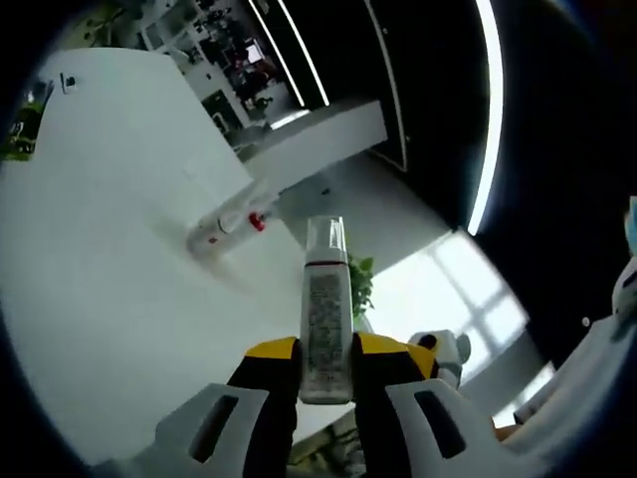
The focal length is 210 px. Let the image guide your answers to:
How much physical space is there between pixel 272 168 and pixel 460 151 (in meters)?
2.576

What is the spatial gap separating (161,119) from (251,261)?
481mm

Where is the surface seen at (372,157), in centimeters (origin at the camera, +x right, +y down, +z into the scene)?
(97.9, -158.0, 381.9)

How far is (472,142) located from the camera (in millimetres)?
1904

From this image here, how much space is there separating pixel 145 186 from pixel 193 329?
249 mm

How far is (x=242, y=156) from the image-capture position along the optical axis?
2615 millimetres

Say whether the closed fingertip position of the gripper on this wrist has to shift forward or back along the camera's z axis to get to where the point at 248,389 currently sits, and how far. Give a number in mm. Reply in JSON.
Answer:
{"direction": "back", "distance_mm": 67}

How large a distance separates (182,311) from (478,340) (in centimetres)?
265.2

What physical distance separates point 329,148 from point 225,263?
2767 mm

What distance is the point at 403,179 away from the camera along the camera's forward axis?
3303 mm

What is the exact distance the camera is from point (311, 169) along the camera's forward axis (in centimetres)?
295.8

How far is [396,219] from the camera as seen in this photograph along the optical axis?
289.6 cm

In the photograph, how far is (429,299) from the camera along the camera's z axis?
2176mm

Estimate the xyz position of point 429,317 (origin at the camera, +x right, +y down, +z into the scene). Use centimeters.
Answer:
(121.5, 88.4, 206.2)

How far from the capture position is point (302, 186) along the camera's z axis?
3759 millimetres

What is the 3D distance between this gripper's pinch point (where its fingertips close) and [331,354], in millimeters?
33

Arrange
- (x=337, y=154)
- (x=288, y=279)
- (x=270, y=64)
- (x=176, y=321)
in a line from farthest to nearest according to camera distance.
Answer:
(x=270, y=64), (x=337, y=154), (x=288, y=279), (x=176, y=321)

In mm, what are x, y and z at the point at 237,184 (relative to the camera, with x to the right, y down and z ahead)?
(-348, -223, 797)

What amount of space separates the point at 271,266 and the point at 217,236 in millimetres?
421

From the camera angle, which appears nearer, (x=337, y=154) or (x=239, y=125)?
(x=239, y=125)

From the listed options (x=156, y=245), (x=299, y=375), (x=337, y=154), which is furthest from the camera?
(x=337, y=154)

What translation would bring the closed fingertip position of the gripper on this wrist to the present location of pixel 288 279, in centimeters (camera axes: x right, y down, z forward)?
(-13.9, 11.6, 73.6)

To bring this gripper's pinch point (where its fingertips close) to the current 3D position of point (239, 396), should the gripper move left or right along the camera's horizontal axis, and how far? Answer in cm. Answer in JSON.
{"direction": "left", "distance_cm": 2.5}

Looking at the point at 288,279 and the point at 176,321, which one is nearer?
the point at 176,321

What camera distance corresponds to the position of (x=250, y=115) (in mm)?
3028

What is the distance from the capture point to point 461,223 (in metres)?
2.562

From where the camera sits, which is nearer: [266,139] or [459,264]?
[459,264]
